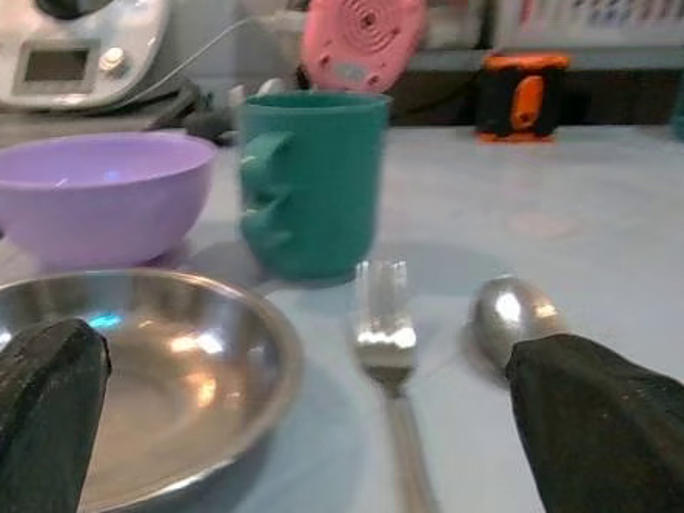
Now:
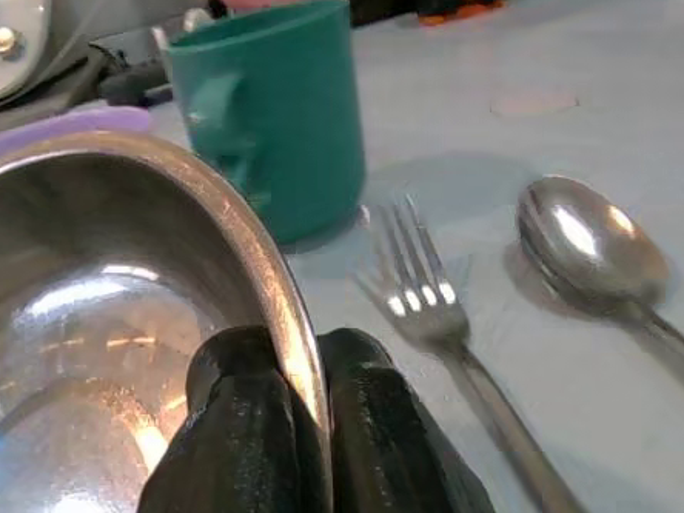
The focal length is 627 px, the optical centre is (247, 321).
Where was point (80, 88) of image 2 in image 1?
[166, 116]
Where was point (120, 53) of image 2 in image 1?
[209, 95]
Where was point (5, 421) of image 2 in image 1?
hidden
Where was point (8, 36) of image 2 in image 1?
[118, 56]
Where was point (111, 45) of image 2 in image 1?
[204, 86]
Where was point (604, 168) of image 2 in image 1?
[569, 288]
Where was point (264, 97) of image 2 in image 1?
[303, 159]
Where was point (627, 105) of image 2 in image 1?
[612, 246]
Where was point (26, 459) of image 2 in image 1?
hidden
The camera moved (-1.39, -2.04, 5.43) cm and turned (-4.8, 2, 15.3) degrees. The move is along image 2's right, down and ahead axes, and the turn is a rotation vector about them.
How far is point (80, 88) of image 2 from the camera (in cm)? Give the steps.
In image 1: (166, 116)
Lens distortion: small
With the camera's turn undone = (166, 116) rotated by (4.8, -2, -15.3) degrees = (81, 88)
Disparity in x = 81 − 80 = 1 px, too small to triangulate
Depth ≈ 79.6 cm
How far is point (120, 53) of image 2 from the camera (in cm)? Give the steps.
In image 1: (209, 95)
Lens distortion: small
With the camera's turn undone = (209, 95) rotated by (4.8, -2, -15.3) degrees = (118, 55)
Disparity in x = 118 − 120 = -2 px, too small to triangulate
Depth ≈ 98.5 cm
